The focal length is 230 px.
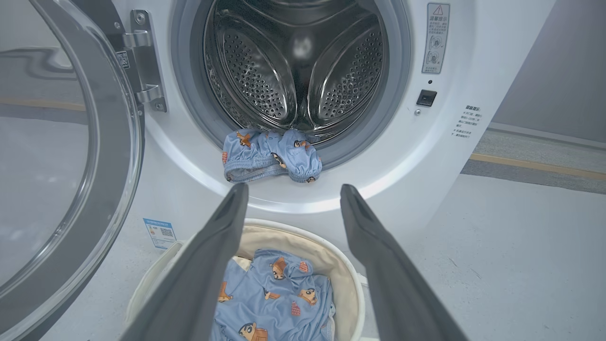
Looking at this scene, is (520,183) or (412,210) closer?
(412,210)

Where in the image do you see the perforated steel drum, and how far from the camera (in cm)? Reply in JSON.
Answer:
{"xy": [294, 62], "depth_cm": 63.6}

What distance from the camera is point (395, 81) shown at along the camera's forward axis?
0.32 metres

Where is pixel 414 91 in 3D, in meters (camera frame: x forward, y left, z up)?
(0.324, -0.158, 0.107)

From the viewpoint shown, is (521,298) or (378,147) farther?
(521,298)

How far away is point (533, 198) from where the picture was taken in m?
1.01

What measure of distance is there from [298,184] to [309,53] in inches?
15.04

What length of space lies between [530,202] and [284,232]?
1.17 m

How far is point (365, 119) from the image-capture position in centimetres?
36.4

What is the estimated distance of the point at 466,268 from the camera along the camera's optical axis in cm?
66.6

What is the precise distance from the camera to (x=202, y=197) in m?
0.44

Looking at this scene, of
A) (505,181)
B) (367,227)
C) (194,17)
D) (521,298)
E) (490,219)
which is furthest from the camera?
(505,181)

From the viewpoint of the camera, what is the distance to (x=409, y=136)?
35.9cm

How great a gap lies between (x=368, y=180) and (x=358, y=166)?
3.4 centimetres

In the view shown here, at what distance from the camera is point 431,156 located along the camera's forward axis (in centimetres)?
35.9

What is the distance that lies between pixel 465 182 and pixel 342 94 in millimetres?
803

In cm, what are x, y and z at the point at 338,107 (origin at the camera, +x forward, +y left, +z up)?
(68.7, -10.8, 17.7)

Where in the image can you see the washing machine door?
(119, 180)

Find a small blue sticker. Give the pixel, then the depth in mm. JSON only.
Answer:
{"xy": [158, 232], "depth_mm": 516}

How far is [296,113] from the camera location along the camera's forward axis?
739 millimetres
